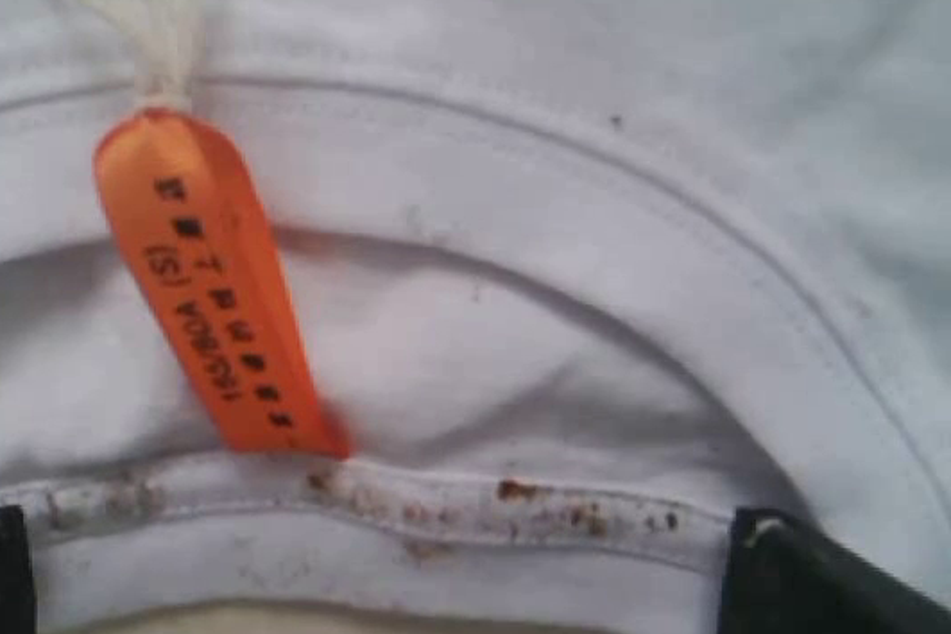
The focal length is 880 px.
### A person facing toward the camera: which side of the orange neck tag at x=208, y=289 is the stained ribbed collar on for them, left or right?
Left

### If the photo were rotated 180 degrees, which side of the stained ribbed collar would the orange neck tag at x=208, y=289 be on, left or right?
Right

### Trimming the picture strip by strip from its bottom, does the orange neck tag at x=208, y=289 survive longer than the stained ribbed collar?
Yes

